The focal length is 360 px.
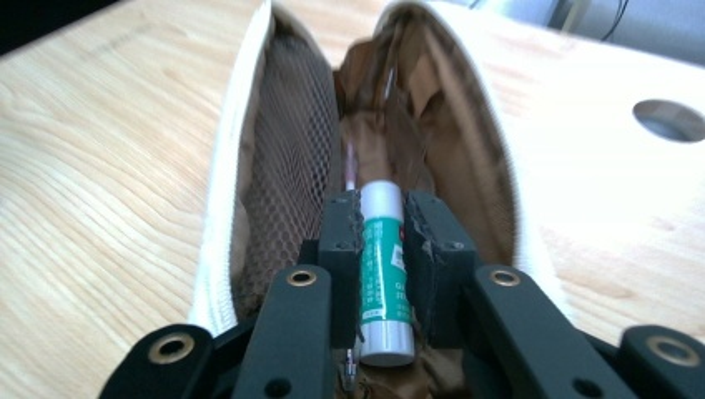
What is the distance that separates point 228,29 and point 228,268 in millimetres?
370

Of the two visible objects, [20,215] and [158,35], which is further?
[158,35]

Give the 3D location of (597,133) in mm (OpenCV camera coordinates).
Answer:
(181, -48, 264)

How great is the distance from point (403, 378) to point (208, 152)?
7.99 inches

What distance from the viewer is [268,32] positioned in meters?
0.16

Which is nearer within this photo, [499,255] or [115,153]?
[499,255]

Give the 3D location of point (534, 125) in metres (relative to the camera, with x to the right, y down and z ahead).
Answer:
(0.138, -0.056, 0.272)

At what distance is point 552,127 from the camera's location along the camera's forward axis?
0.27 m

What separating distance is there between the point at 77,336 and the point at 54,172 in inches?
5.46

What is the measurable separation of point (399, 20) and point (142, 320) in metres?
0.22

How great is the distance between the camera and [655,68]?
307 millimetres

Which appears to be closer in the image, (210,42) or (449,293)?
(449,293)

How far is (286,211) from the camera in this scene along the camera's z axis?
13.4cm

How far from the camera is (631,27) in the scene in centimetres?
147.5

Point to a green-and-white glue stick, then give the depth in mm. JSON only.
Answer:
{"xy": [383, 268], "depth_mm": 174}

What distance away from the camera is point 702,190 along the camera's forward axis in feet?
0.75

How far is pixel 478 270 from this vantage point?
0.07 m

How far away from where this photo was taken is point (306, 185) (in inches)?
6.06
